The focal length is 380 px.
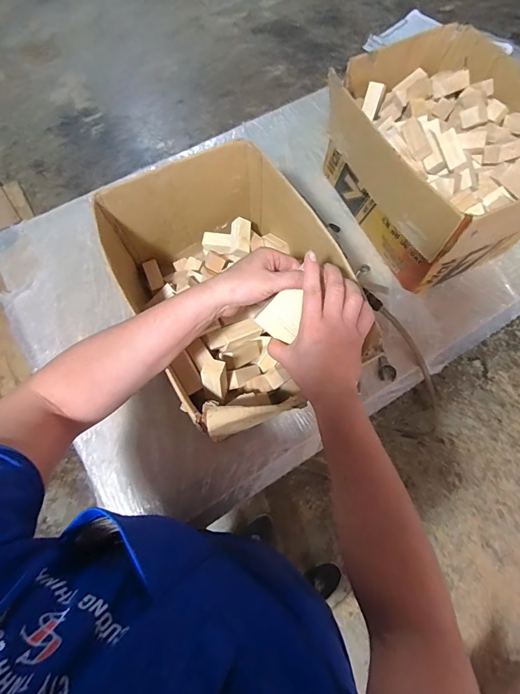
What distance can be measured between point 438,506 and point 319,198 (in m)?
1.122

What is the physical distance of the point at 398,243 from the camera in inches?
27.11

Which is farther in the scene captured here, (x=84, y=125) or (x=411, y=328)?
(x=84, y=125)

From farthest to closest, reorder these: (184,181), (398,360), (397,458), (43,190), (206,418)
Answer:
1. (43,190)
2. (397,458)
3. (398,360)
4. (184,181)
5. (206,418)

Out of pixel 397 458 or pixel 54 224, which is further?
pixel 397 458

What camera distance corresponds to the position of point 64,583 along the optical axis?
0.798 ft

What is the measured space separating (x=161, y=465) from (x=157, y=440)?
0.041m

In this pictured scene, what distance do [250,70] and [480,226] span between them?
2.115 m

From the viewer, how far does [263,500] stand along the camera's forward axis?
1.277m

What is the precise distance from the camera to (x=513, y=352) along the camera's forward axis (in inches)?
60.85

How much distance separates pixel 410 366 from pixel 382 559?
429 millimetres

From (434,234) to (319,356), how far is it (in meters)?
0.324

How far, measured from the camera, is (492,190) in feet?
2.003

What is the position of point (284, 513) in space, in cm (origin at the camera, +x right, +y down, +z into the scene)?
(8.3, 55.2, 126.7)

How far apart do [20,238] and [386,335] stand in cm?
75.7

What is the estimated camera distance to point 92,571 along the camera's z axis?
260 mm

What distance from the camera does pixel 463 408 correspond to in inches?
55.88

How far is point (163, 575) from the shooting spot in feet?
0.848

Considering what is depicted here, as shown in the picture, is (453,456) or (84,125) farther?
(84,125)

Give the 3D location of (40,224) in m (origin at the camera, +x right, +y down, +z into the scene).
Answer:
(-0.460, -0.257, 0.799)

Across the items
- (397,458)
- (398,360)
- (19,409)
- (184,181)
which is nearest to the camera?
(19,409)

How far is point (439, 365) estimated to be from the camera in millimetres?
712

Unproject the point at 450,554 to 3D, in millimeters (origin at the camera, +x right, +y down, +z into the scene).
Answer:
(632, 686, 1262)
